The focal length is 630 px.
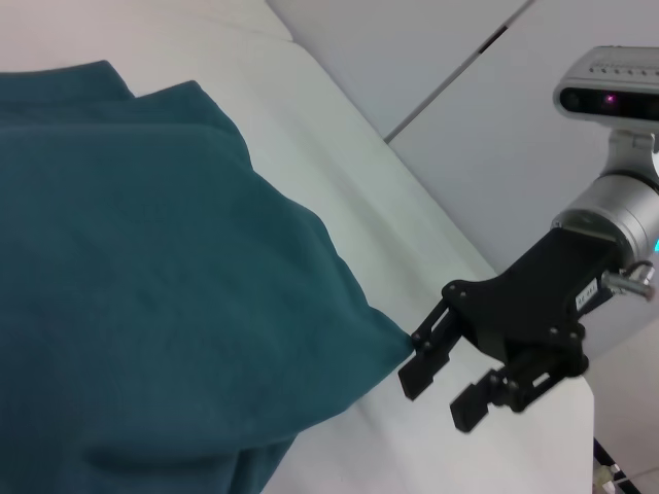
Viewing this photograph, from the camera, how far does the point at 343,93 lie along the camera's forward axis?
83.8 cm

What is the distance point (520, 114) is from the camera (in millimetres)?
760

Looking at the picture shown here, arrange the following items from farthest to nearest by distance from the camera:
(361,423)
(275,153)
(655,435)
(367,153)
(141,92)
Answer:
1. (655,435)
2. (367,153)
3. (275,153)
4. (141,92)
5. (361,423)

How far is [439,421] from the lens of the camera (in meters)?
0.445

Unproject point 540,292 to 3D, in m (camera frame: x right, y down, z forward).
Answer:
(0.114, 0.022, 0.331)

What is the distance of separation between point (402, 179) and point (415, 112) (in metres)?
0.097

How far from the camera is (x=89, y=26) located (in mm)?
455

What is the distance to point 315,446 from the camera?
0.333 m

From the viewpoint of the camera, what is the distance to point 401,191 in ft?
2.436

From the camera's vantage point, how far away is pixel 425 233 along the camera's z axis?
70.8 centimetres

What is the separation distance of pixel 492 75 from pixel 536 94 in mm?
57

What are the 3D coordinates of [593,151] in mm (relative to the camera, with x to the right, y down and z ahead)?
(315, -116, 735)

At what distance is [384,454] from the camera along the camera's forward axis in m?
0.372

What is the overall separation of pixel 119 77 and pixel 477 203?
19.95 inches

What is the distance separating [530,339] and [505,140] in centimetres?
51.3

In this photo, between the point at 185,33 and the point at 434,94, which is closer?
the point at 185,33

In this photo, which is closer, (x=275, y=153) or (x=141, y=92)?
(x=141, y=92)

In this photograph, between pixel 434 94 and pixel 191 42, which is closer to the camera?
pixel 191 42

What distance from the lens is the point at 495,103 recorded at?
2.521 feet

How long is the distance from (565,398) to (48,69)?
0.582 metres

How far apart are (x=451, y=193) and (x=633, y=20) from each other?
0.913 feet

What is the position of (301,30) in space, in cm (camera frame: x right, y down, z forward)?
(-2.9, -29.7, 84.5)

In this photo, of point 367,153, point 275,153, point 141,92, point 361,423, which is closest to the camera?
point 361,423
